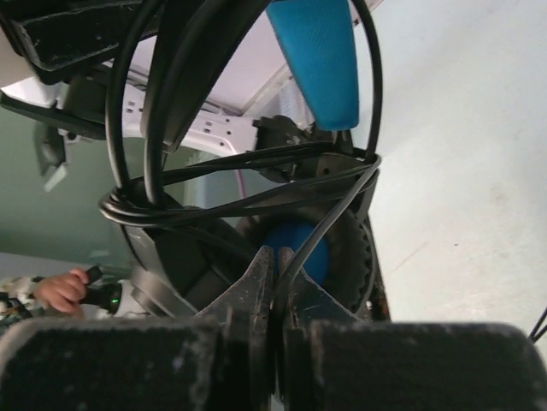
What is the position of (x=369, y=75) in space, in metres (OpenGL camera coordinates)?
(0.153, 0.207, -0.584)

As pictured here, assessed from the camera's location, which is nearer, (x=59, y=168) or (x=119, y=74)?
(x=119, y=74)

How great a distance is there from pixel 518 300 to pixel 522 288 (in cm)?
1.3

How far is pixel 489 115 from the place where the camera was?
0.413m

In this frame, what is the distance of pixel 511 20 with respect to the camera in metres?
0.416

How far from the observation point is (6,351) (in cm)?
3.2

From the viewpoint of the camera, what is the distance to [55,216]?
1.720m

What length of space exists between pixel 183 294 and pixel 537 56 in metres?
0.435

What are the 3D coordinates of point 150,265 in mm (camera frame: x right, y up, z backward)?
(-58, -28, -173)

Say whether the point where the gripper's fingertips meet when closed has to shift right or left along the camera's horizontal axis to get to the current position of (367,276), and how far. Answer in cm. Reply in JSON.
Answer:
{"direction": "right", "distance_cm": 5.4}

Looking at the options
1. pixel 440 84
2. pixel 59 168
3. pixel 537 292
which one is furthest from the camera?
pixel 59 168

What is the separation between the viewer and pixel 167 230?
162 millimetres

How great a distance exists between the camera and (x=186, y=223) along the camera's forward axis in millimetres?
161

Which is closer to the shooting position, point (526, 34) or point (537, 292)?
point (537, 292)

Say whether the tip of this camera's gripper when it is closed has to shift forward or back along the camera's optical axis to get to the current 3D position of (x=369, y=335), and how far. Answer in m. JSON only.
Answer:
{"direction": "back", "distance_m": 0.117}

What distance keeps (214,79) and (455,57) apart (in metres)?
0.435

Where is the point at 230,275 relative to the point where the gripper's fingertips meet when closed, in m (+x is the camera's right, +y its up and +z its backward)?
(-0.023, -0.017, -0.034)

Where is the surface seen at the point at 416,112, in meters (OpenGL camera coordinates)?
(0.194, 0.126, -0.495)

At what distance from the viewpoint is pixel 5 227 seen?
1.716m

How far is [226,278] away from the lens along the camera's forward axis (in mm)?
183

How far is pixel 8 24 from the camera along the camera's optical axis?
0.151 meters

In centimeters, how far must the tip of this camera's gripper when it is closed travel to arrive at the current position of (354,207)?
10.3

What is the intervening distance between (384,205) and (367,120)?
147 millimetres

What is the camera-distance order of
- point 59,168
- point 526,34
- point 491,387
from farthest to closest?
1. point 59,168
2. point 526,34
3. point 491,387

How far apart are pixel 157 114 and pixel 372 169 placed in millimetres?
138

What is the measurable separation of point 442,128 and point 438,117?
0.052ft

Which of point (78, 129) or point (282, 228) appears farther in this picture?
point (78, 129)
